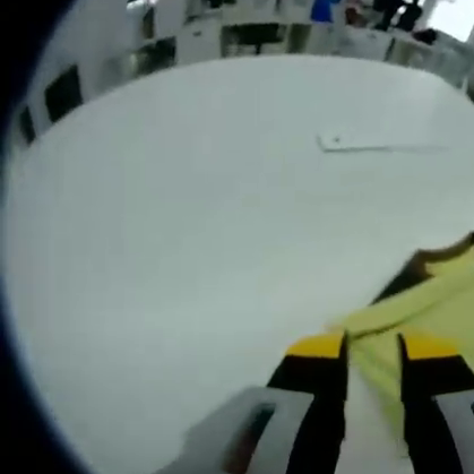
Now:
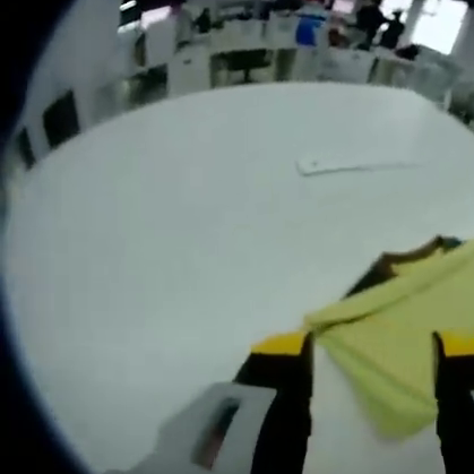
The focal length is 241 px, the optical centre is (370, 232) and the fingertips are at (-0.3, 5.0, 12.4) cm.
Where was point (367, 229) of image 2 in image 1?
[397, 219]
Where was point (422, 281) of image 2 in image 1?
[458, 284]
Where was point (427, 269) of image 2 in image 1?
[461, 270]
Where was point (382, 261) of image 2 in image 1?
[417, 259]
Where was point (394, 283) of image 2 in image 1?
[429, 285]
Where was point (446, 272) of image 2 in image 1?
out of view
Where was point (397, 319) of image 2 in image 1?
[432, 327]
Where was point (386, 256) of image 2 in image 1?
[420, 253]
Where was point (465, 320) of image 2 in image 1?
out of view
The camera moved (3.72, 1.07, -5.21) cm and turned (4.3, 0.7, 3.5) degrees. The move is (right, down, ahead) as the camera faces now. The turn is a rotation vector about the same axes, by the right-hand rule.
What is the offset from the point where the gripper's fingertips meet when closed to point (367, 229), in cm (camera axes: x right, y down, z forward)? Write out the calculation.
Match in image 1: (397, 219)
Lens distortion: small
Corrected for the turn = (397, 219) rotated by (-4.3, -0.7, -3.5) degrees = (394, 236)
Parallax in x = 394 - 367 = 27 px
Pixels from centre = 394 - 370 = 24 px
Depth = (focal length * move right - pixels from centre * move ahead) / parallax = (241 * 3.72 - 24 * (-5.21)) / 27 = (896.52 - (-125.04)) / 27 = 1021.56 / 27 = 37.8 cm
Right of the camera = (x - centre x) * depth / focal length = (367 - 370) * 37.8 / 241 = -0.5 cm
Down from the camera = (y - centre y) * depth / focal length = (229 - 232) * 37.8 / 241 = -0.5 cm
Offset = (right, down, depth) - fingertips = (-0.5, -0.5, 37.8) - (-0.3, 5.0, 12.4) = (-0.2, -5.5, 25.4) cm
Would the fingertips close on that exact spot? no
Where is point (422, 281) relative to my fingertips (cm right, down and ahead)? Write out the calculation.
Match in image 1: (458, 284)
Lens distortion: too large to triangulate
Depth ≈ 33.5 cm
Right of the camera ≈ 7.4 cm
Down from the camera ≈ 7.0 cm
Offset = (right, down, depth) - fingertips = (7.4, 7.0, 33.5) - (-0.3, 5.0, 12.4) = (7.7, 2.0, 21.1) cm
Would the fingertips close on that exact spot? no
